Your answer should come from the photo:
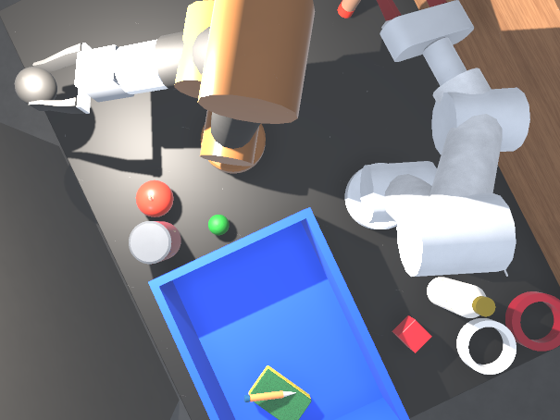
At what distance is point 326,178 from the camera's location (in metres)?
0.92

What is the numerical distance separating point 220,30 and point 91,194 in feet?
1.97

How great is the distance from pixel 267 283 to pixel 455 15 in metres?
0.55

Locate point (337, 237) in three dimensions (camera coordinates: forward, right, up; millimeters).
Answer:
(916, 109, -53)

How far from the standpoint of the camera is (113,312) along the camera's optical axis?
153.6cm

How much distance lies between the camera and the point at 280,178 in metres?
0.92

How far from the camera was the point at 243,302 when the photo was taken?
900 millimetres

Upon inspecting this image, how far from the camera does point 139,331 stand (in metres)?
1.69

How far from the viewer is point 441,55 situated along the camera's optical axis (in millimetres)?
733

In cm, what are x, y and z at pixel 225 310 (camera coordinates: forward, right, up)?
(89.7, -10.6, -19.3)

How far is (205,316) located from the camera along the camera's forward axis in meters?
0.90

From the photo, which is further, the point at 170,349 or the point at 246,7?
the point at 170,349

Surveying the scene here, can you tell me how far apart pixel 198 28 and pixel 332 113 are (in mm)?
404

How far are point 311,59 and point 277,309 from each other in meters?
0.49

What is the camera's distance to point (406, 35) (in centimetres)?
71.8

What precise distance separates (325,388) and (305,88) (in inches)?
22.71

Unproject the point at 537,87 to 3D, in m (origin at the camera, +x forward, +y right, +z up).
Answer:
(0.734, 0.382, 0.183)

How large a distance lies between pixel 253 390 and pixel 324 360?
14.7 cm

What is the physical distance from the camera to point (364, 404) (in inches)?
35.59
